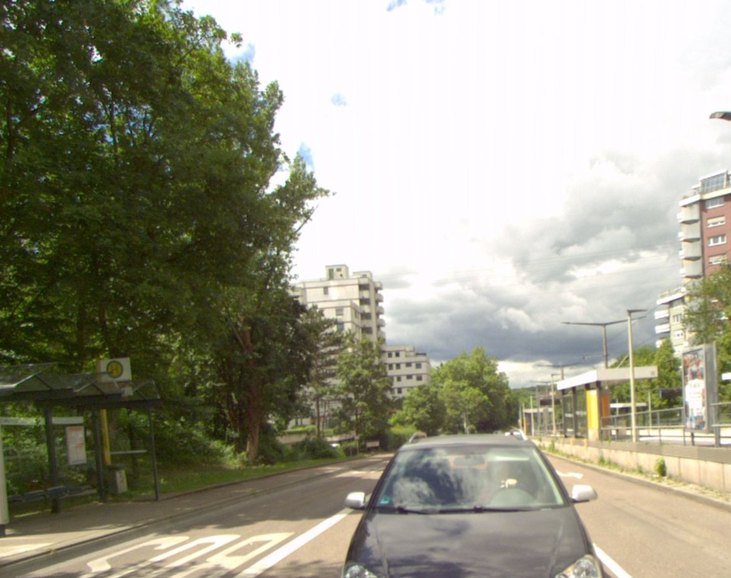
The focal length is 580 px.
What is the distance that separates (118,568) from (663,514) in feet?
28.5

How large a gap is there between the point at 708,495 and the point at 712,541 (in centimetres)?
403

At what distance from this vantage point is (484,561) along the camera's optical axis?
307cm

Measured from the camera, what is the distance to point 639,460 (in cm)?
1513

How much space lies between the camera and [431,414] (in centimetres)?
6673

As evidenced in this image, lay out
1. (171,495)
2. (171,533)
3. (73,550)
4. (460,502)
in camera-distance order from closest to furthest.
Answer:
(460,502) < (73,550) < (171,533) < (171,495)

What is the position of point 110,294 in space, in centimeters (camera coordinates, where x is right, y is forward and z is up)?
(-553, 1438, -30)

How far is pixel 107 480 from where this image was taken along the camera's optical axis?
54.4 ft

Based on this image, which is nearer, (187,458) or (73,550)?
(73,550)

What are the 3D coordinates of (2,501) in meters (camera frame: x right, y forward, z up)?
(-5.68, 9.66, -3.42)

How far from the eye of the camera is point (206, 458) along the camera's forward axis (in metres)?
26.7

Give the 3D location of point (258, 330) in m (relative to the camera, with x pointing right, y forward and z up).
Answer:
(-4.85, 29.12, -2.17)

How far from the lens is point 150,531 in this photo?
32.8 ft

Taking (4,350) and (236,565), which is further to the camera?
(4,350)

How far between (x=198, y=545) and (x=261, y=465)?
19411 mm

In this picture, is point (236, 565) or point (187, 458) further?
point (187, 458)

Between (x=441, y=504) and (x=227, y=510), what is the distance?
9.32 m

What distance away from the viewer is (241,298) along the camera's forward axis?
89.5 feet

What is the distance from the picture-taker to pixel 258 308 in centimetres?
2866

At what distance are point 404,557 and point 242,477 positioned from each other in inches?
735

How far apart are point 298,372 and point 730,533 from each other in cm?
2418

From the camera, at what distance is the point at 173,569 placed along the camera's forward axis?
7371 millimetres

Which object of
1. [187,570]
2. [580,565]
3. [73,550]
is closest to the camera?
[580,565]
